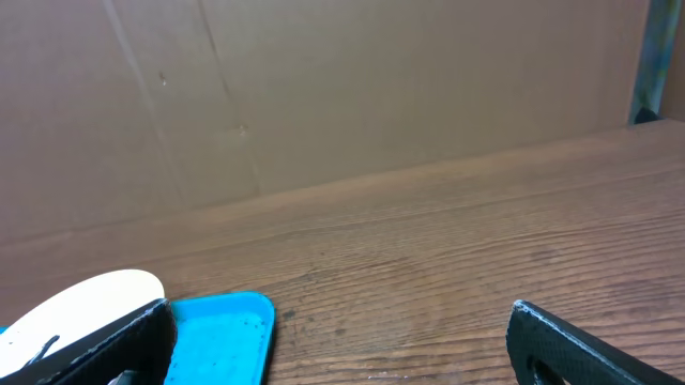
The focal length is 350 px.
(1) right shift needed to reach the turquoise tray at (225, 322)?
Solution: No
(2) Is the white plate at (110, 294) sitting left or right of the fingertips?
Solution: Left
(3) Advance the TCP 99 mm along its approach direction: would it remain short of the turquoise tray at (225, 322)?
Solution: Yes
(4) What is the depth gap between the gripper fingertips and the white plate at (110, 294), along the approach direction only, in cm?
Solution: About 24.5 cm
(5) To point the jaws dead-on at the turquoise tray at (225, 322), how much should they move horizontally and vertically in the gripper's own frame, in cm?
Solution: Left by 11.9 cm; down by 20.1 cm
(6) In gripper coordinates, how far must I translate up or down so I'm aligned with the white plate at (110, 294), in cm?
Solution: Down by 20.9 cm
